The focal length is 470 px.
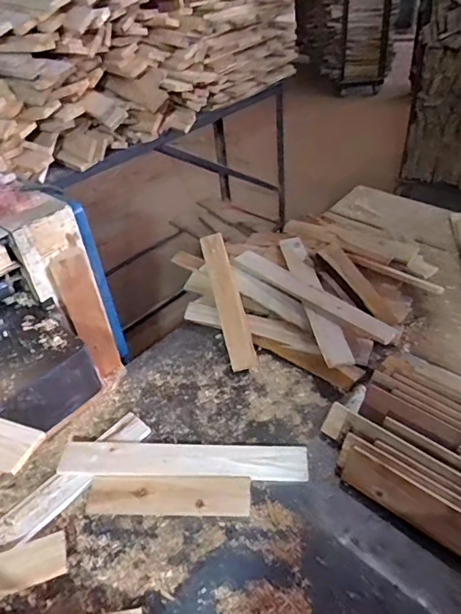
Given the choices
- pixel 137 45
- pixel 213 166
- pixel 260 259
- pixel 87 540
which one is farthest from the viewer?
pixel 213 166

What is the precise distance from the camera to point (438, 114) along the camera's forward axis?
251.8 centimetres

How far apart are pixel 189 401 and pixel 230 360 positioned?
5.88 inches

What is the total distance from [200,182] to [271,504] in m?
1.919

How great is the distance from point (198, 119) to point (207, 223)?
779 mm

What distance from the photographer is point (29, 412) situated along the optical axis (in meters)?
0.813

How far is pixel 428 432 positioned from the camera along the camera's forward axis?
2.946 ft

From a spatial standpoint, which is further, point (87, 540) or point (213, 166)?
point (213, 166)

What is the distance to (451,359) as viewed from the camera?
42.83 inches

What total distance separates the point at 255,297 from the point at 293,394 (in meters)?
0.301

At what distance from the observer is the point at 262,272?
1277mm

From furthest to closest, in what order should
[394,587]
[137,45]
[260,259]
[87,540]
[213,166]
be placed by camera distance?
[213,166], [137,45], [260,259], [87,540], [394,587]

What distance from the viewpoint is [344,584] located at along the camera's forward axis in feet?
2.496

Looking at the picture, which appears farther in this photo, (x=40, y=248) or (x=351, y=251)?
(x=351, y=251)

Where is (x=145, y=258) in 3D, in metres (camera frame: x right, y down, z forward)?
(-0.475, -0.273, 2.633)

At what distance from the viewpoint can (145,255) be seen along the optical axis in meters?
2.606

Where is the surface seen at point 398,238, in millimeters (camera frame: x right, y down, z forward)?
(527, -216, 1481)

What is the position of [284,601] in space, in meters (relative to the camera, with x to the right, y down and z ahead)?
(0.086, 0.461, 0.748)

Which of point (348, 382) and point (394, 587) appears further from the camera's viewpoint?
point (348, 382)

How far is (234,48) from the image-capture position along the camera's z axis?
1766mm

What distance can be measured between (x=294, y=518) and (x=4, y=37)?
142.4cm

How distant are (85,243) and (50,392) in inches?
12.77

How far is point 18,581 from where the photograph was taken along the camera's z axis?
0.767 meters
